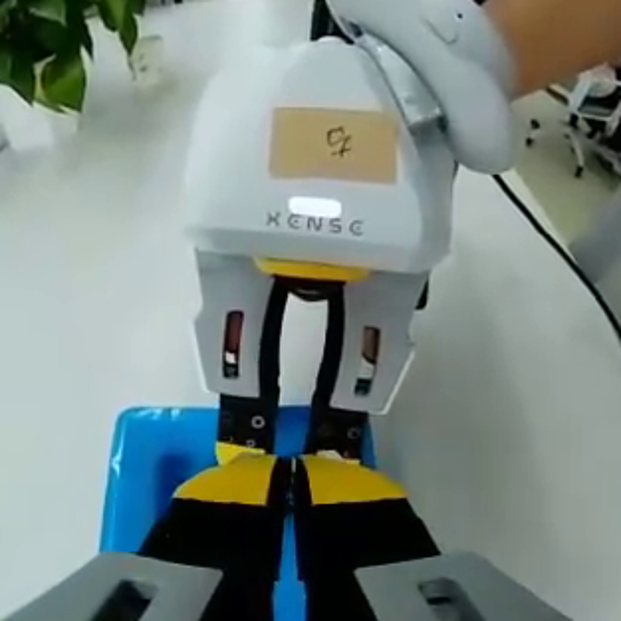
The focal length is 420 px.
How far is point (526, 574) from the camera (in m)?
0.156
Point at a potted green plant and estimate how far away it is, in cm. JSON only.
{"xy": [14, 8], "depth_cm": 30.7}
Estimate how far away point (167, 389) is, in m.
0.253
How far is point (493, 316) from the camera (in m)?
0.288
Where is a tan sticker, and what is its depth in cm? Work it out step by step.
Location: (320, 141)
Edge pixels: (270, 141), (395, 148)
Span in pixels = √((395 - 270)² + (148 - 141)²) = 125 px
Physical span ≈ 2.6 cm
Depth = focal length × physical span / span in pixels = 420 × 2.6 / 125 = 8.7 cm
